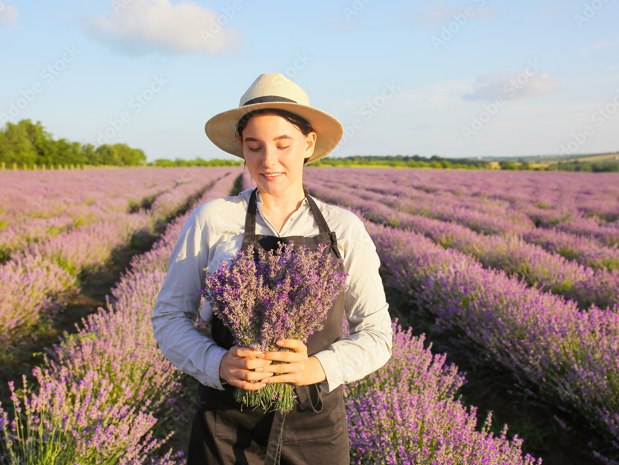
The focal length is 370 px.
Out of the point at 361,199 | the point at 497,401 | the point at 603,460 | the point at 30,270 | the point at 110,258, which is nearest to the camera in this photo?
the point at 603,460

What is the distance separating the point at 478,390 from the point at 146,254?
13.9 ft

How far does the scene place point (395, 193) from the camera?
14882 millimetres

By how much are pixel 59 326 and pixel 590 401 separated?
4998 mm

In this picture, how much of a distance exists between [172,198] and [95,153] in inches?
2512

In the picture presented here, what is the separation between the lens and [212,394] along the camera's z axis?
1.21 meters

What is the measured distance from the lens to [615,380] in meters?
2.33

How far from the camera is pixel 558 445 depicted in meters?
2.57

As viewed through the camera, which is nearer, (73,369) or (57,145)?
(73,369)

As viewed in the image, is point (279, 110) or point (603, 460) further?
point (603, 460)

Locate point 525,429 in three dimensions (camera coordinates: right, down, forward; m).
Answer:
(1.54, 1.40, 2.65)

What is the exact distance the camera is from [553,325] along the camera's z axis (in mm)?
2794

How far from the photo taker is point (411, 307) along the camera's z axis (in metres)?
4.74

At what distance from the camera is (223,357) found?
1017 millimetres

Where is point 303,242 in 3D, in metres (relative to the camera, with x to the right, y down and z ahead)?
(-0.02, 0.03, 1.21)

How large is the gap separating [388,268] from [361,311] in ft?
14.2

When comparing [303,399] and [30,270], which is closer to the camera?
[303,399]

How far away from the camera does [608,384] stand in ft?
7.79

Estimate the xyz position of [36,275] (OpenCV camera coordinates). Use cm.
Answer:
(-305, 47, 418)

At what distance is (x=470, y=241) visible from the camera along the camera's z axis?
5.83m

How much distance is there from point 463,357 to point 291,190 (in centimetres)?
311

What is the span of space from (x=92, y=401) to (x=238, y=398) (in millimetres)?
1690

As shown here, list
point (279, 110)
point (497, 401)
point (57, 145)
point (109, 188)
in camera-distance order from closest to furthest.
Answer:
point (279, 110), point (497, 401), point (109, 188), point (57, 145)
